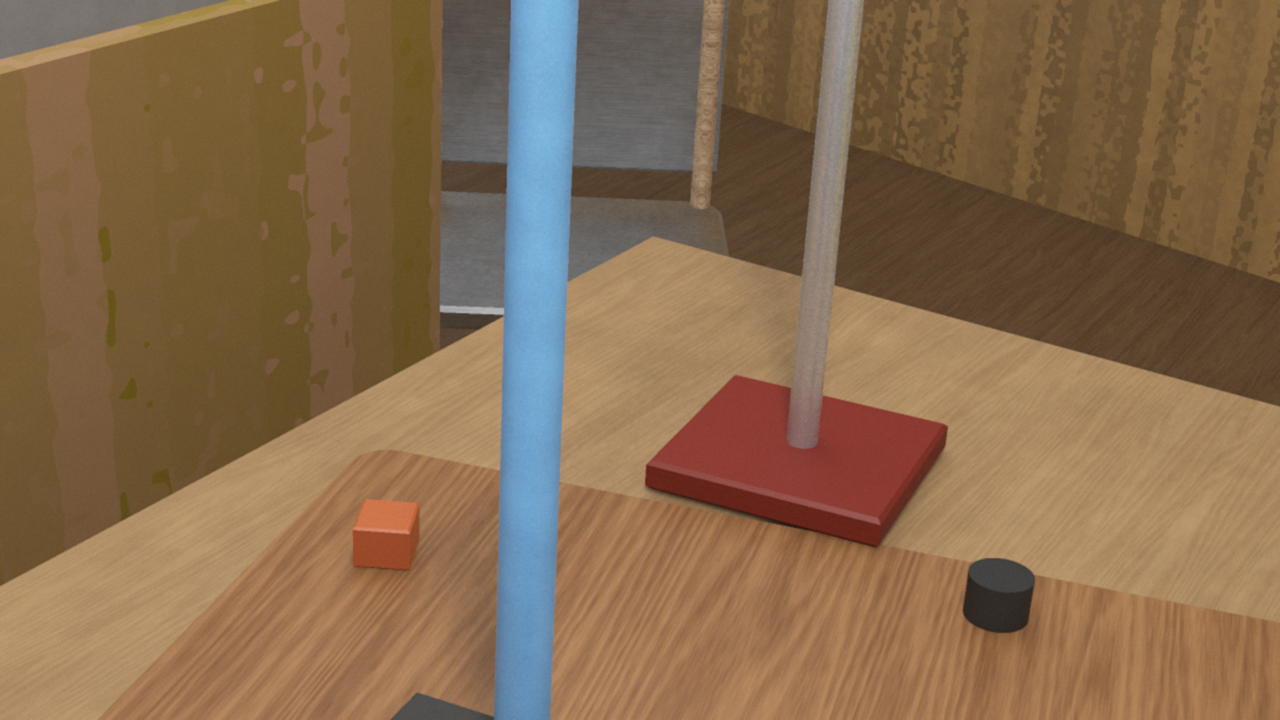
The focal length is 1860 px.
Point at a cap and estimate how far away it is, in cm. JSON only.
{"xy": [998, 595], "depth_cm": 76.4}
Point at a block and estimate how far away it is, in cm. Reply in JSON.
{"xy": [386, 534], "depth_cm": 78.3}
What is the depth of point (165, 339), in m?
1.071
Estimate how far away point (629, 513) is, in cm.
84.6
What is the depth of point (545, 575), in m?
0.602
